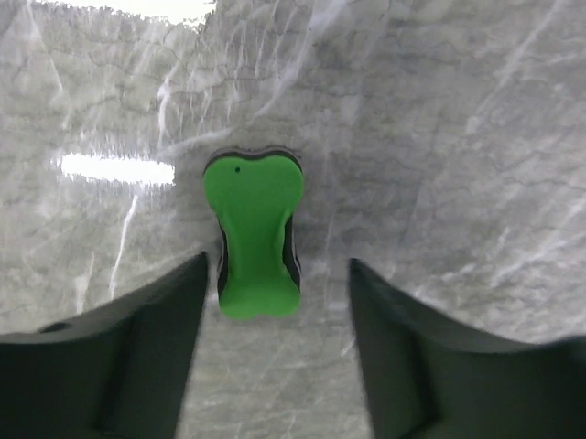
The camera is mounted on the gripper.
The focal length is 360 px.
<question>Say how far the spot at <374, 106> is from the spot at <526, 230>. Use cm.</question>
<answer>10.4 centimeters</answer>
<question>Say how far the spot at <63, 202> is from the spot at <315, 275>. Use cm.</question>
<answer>11.5 centimeters</answer>
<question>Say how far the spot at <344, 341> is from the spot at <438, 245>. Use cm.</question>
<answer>7.3 centimeters</answer>
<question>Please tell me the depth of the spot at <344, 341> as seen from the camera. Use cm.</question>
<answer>19.9 centimeters</answer>
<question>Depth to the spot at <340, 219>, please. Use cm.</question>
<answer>16.4 centimeters</answer>
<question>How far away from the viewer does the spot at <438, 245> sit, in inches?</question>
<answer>6.9 inches</answer>
